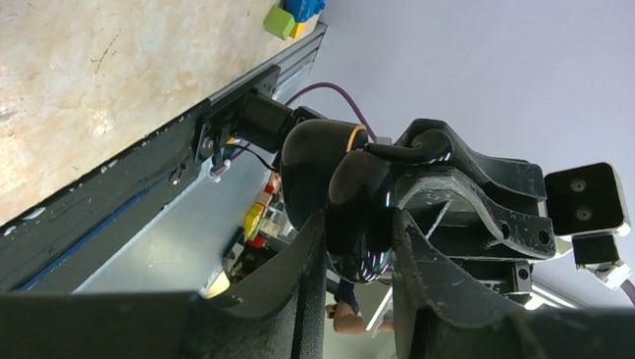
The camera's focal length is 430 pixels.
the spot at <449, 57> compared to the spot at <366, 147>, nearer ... spot at <366, 147>
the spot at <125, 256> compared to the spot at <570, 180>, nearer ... spot at <570, 180>
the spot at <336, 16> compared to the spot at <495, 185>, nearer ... spot at <495, 185>
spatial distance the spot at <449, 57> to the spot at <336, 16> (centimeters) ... 21.6
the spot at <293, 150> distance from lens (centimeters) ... 15.5
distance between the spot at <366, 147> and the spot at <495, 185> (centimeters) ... 8.6
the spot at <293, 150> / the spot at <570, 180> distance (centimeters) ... 18.9
